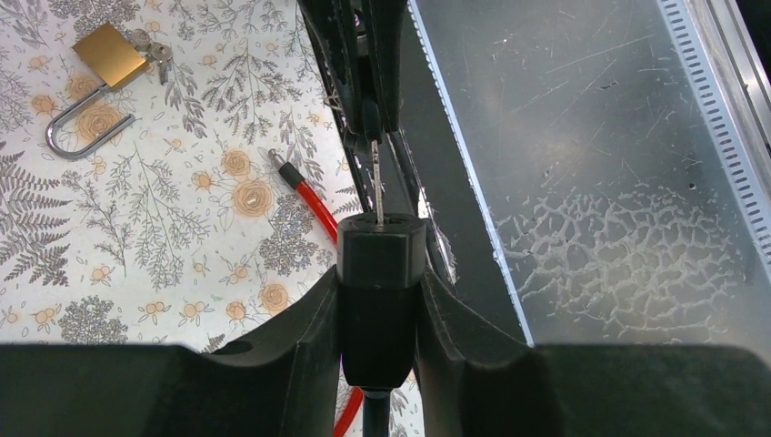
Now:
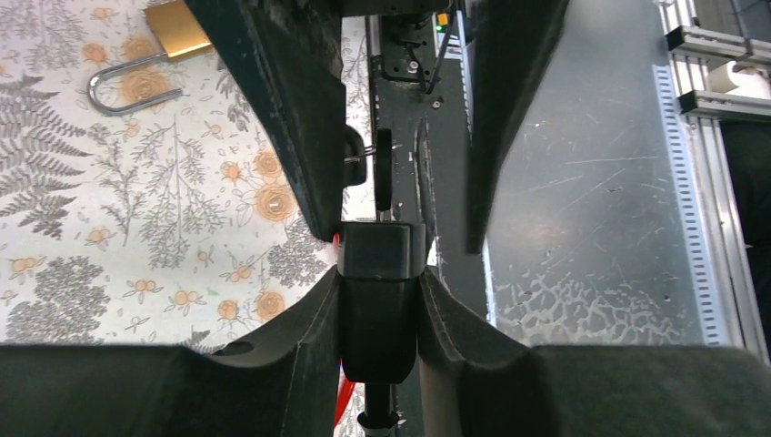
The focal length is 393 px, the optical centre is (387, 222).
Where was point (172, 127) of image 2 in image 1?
[135, 154]
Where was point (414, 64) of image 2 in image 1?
[354, 16]
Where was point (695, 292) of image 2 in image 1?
[725, 171]
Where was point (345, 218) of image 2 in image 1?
[325, 196]
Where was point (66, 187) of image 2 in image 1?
[58, 237]
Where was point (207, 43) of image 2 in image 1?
[142, 60]
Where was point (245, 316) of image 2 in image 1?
[253, 312]
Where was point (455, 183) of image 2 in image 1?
[429, 128]
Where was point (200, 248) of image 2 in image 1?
[194, 261]
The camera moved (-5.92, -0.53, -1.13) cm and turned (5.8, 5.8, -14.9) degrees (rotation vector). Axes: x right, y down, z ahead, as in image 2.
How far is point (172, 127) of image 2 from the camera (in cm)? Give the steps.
Same point in image 1: (135, 154)
Lens distortion: small
Without the rotation = (135, 154) rotated by (-5.8, -5.8, 14.9) degrees = (104, 120)
Disparity in x = 104 - 172 = -68 px
Pixels from centre = 104 - 387 = -283 px
Depth = (focal length · move right - pixels from centre · move ahead) / disparity = (393 · (-5.92) - (-283) · (-1.13)) / (-68) = (-2326.56 - 319.79) / (-68) = -2646.35 / (-68) = 38.9 cm
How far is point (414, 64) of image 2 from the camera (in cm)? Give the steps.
Same point in image 1: (354, 16)
Lens distortion: small
Without the rotation = (354, 16) rotated by (-5.8, -5.8, 14.9) degrees = (364, 56)
Disparity in x = 364 - 414 = -50 px
Pixels from centre = 364 - 387 = -23 px
Depth = (focal length · move right - pixels from centre · move ahead) / disparity = (393 · (-5.92) - (-23) · (-1.13)) / (-50) = (-2326.56 - 25.99) / (-50) = -2352.55 / (-50) = 47.1 cm
